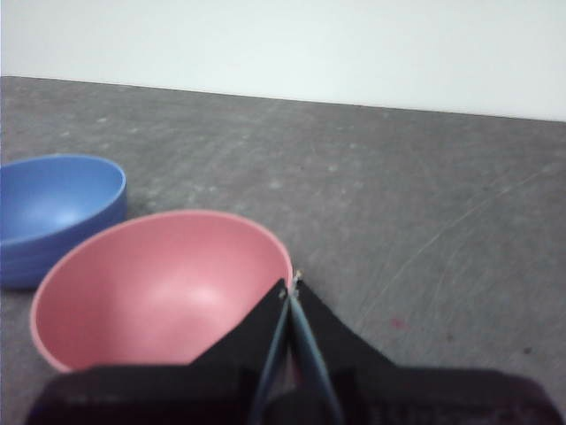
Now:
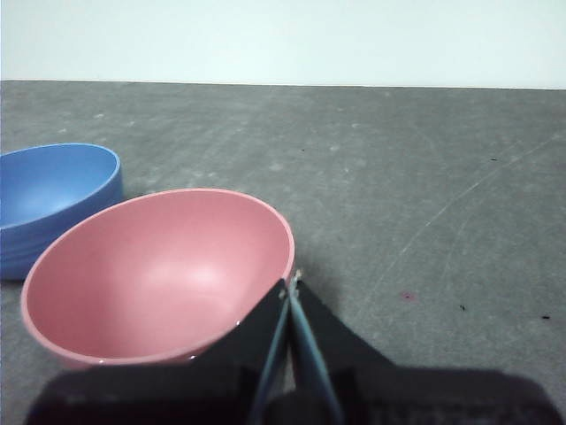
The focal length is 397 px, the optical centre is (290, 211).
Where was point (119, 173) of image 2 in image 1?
[125, 189]
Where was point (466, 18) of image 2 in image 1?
[466, 46]
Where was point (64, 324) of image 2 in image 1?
[69, 340]
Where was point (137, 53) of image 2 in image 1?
[142, 59]
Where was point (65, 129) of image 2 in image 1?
[67, 133]
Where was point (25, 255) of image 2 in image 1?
[30, 267]
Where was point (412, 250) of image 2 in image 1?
[404, 277]
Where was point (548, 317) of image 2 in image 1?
[529, 351]
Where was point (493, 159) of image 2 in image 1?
[485, 189]
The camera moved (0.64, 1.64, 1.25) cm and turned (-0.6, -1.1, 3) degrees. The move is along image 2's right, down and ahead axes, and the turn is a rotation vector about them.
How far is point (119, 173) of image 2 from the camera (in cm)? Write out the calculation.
In image 1: (125, 189)
Lens distortion: small
Corrected for the turn = (125, 189) rotated by (0.6, 1.1, -3) degrees = (133, 193)
Disparity in y = 193 − 173 = 20 px
Pixels from centre = 193 − 211 = -18 px
Depth = (focal length × move down − pixels from centre × move ahead) / disparity = (397 × 1.64 − (-18) × 1.25) / 20 = (651.08 − (-22.5)) / 20 = 673.58 / 20 = 33.7 cm
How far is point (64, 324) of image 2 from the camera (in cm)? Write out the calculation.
In image 1: (69, 340)
Lens distortion: small
Corrected for the turn = (69, 340) rotated by (0.6, 1.1, -3) degrees = (86, 345)
Disparity in x = 86 − 64 = 22 px
Pixels from centre = 86 − 290 = -204 px
Depth = (focal length × move right − pixels from centre × move ahead) / disparity = (397 × 0.64 − (-204) × 1.25) / 22 = (254.08 − (-255)) / 22 = 509.08 / 22 = 23.1 cm
